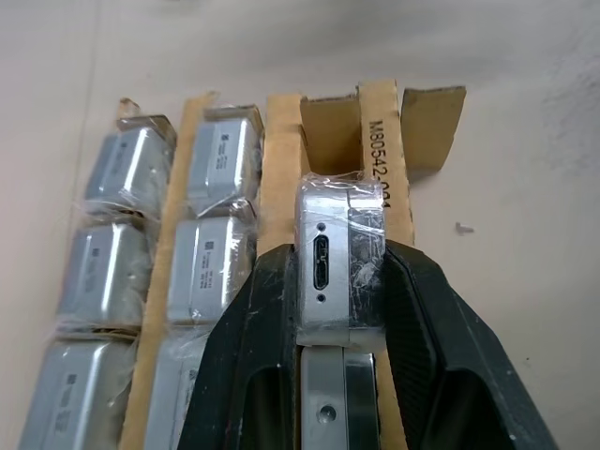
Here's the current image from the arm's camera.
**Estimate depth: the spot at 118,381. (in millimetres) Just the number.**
128

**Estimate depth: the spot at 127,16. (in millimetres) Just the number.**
278

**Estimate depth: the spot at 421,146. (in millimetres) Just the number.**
172

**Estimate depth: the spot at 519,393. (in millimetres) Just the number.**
58

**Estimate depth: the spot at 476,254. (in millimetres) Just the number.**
163

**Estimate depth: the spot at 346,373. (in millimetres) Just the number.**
108

